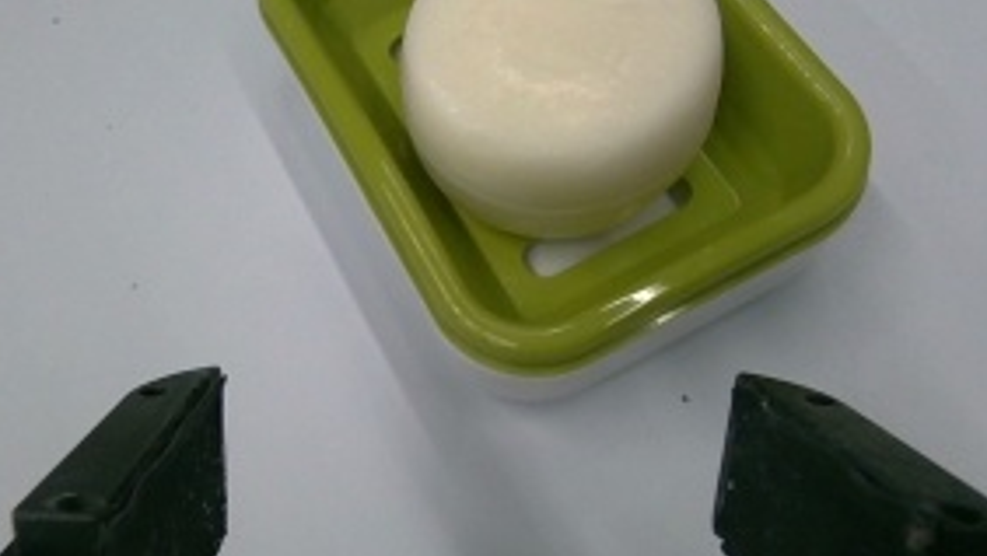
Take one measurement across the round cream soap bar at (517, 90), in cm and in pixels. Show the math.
Physical span ≈ 6.2 cm
Edges: (404, 90), (719, 90)
Span in pixels = 719 - 404 = 315 px
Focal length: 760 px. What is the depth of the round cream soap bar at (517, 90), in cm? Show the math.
Distance = focal length · physical span / span in pixels = 760 · 6.2 / 315 = 15.0 cm
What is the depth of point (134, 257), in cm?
20.0
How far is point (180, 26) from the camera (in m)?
0.22
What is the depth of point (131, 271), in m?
0.20
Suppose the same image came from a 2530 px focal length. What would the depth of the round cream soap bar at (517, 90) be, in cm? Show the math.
Distance = focal length · physical span / span in pixels = 2530 · 6.2 / 315 = 49.8 cm
